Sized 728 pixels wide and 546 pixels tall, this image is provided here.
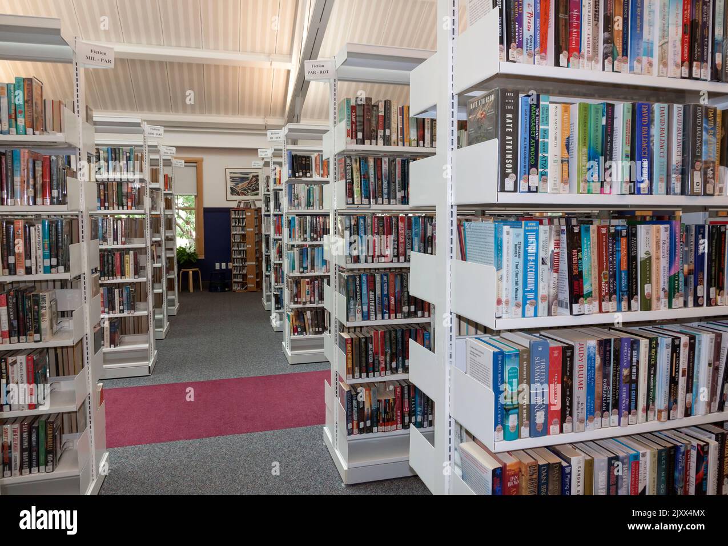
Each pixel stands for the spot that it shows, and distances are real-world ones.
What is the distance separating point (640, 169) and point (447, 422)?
1.03 metres

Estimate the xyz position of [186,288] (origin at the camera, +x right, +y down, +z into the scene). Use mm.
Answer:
(-3824, 339, 10899)

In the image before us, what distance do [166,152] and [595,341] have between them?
691cm

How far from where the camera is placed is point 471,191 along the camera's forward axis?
153 centimetres

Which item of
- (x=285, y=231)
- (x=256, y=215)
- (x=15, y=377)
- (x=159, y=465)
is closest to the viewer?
(x=15, y=377)

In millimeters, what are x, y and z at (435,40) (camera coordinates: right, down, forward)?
(1128, -3677, 7989)

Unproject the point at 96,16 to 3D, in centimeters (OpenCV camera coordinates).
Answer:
(-393, -377, 742)

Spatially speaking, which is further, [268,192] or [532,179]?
[268,192]

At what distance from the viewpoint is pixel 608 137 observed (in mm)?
1568

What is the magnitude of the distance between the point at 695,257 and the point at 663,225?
0.58 feet

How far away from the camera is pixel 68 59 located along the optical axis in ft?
8.31

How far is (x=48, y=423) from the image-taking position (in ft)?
8.56

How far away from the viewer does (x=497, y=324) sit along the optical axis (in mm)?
1451

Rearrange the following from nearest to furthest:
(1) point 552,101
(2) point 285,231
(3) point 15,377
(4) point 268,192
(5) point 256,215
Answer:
(1) point 552,101
(3) point 15,377
(2) point 285,231
(4) point 268,192
(5) point 256,215

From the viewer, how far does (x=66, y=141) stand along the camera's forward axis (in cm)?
239

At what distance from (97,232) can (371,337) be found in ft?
10.3

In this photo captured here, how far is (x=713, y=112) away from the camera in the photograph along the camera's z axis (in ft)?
5.43

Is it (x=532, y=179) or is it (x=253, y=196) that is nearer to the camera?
(x=532, y=179)

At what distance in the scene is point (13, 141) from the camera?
245 centimetres

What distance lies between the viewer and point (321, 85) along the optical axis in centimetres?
969

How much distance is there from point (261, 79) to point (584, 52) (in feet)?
28.6

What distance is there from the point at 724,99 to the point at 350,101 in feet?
5.85
